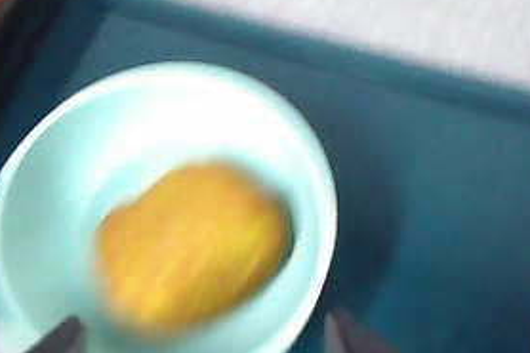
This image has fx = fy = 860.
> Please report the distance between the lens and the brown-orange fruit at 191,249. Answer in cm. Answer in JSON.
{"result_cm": 29.5}
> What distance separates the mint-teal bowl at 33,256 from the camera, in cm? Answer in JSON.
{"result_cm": 31.0}
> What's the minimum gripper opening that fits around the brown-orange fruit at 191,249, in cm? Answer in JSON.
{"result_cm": 5.2}
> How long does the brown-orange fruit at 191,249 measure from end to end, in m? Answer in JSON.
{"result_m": 0.073}
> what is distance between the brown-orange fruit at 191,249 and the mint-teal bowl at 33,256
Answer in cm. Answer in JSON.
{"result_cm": 6.0}
